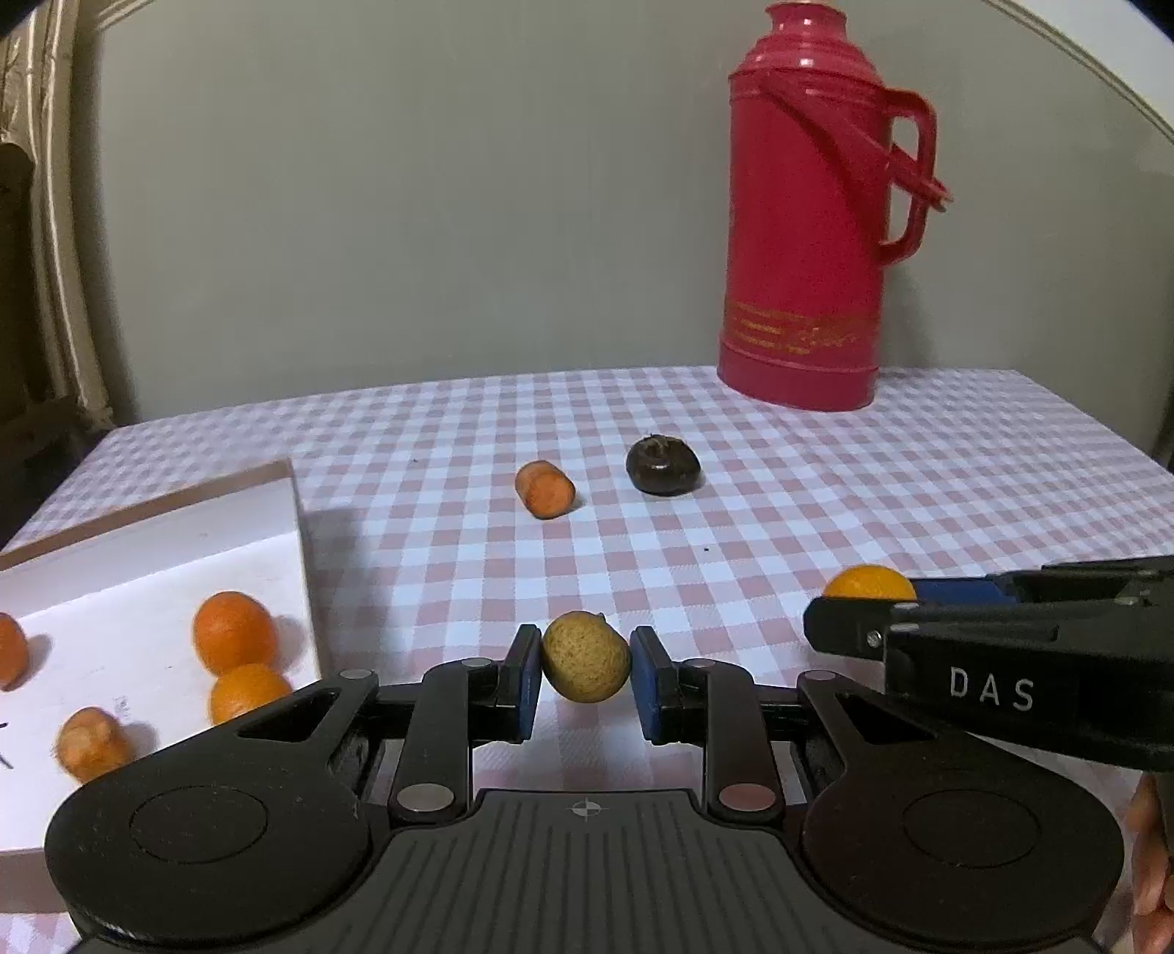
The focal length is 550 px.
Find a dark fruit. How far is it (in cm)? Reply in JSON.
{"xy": [662, 464], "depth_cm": 30.9}
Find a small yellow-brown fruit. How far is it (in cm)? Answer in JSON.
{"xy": [585, 655], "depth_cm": 13.4}
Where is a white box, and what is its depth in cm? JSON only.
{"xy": [147, 529], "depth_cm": 23.5}
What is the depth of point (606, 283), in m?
0.505
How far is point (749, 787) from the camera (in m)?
0.063
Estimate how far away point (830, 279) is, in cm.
37.5
